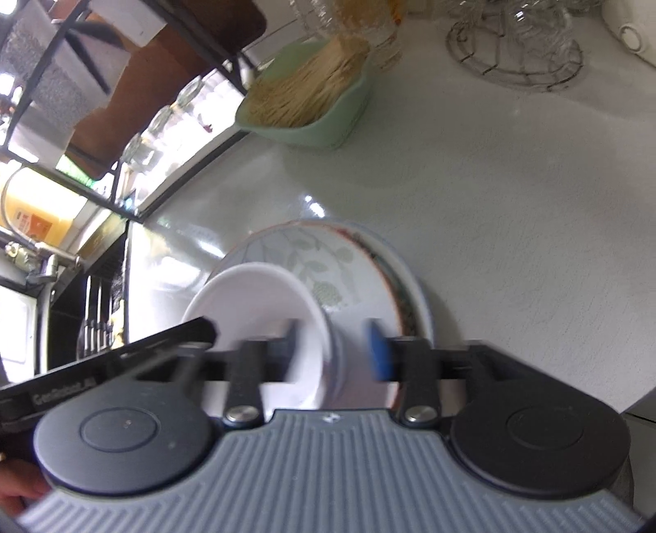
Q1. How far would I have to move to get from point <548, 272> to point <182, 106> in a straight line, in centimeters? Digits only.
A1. 46

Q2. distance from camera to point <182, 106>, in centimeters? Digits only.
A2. 35

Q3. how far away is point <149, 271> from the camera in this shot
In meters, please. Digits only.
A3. 0.38

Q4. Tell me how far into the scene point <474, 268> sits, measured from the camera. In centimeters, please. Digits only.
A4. 20

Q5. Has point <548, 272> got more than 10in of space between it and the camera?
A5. no

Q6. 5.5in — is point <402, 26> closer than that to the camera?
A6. no

